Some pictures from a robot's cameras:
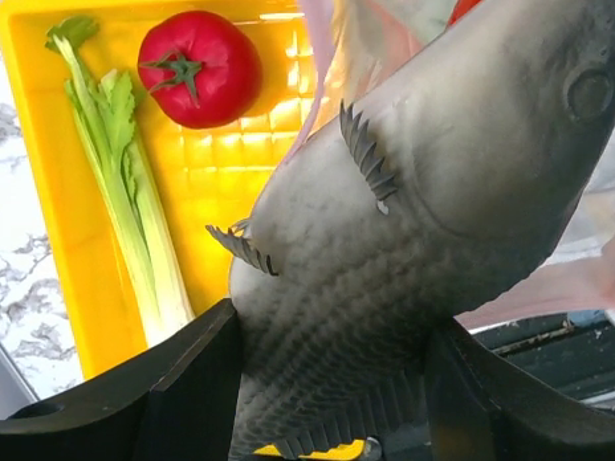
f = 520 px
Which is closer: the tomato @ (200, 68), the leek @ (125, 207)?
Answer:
The tomato.
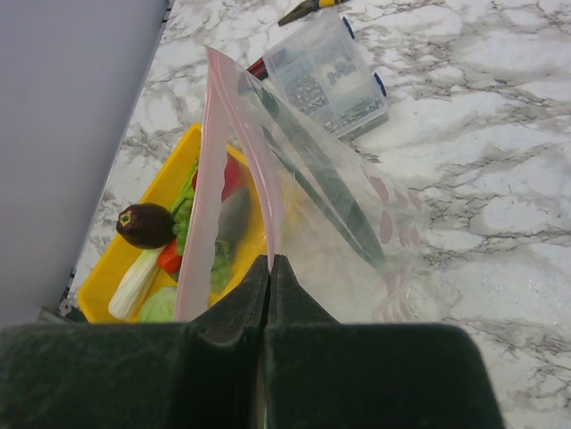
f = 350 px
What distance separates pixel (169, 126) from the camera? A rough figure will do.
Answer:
About 27 in.
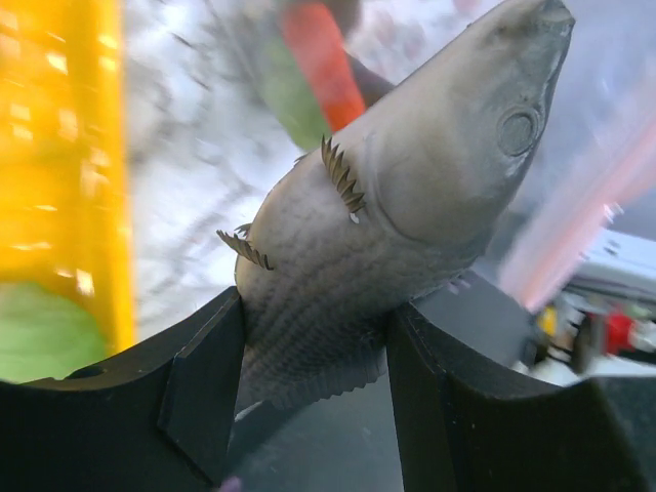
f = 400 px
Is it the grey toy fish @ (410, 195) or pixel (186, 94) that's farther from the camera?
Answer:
Pixel (186, 94).
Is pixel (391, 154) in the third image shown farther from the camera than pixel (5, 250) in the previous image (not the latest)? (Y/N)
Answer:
N.
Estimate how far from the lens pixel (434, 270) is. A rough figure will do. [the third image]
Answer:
About 4 in.
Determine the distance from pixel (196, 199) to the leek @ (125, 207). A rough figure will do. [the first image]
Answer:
About 2 in.
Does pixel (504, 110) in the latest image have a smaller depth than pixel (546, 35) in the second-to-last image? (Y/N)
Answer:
Y.
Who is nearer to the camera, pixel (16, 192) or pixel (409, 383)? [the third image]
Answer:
Pixel (409, 383).
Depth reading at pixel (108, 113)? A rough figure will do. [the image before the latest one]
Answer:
About 30 in.
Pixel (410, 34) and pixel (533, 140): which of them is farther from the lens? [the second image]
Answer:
Pixel (410, 34).
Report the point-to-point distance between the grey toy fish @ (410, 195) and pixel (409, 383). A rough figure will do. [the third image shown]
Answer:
About 2 in.
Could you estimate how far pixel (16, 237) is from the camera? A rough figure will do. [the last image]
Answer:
About 10 in.
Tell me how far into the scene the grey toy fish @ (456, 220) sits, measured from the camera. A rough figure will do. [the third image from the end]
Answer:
About 4 in.
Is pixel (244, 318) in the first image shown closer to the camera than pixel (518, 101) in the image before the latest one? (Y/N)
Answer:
Y.
